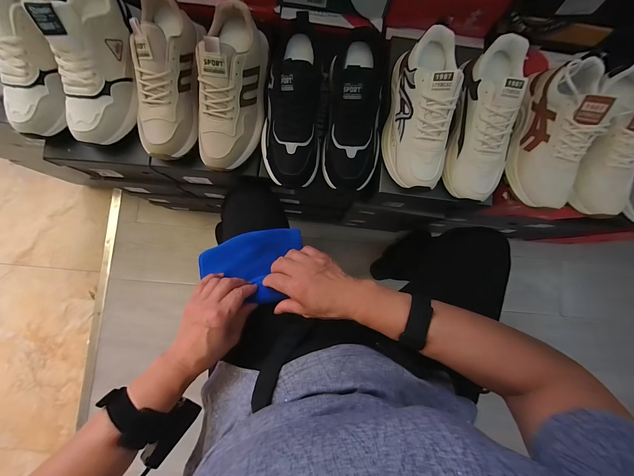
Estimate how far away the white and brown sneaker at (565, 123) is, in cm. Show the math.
Opposite edges: (583, 58), (536, 208)
Physical size parallel to the image plane ≈ 26.7 cm
Size in the image = √((583 − 536)² + (208 − 58)²) = 157 px
Focal length ≈ 270 px
Distance from the camera = focal length × physical size / size in the image = 270 × 26.7 / 157 = 45.9 cm
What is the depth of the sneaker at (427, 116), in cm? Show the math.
Opposite edges: (439, 24), (402, 187)
Physical size parallel to the image plane ≈ 27.9 cm
Size in the image = √((439 − 402)² + (187 − 24)²) = 167 px
Distance from the camera = focal length × physical size / size in the image = 270 × 27.9 / 167 = 45.1 cm
